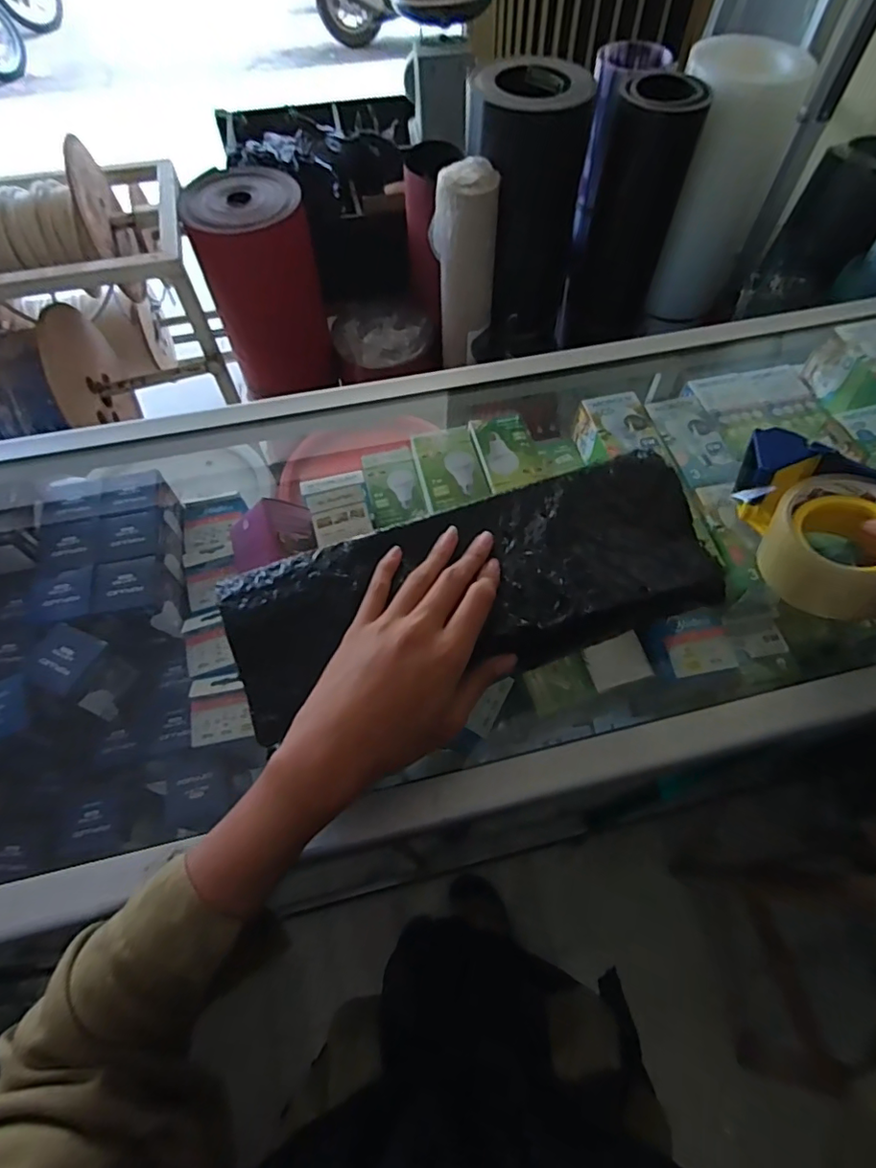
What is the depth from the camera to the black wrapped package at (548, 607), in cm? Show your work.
Opposite edges: (236, 668), (696, 528)
True size across the line of sight ≈ 29.4 cm
Size in pixels = √((696 − 236)² + (668 − 528)²) = 481 px
Focal length ≈ 550 px
Distance from the camera = focal length × true size / size in pixels = 550 × 29.4 / 481 = 33.6 cm
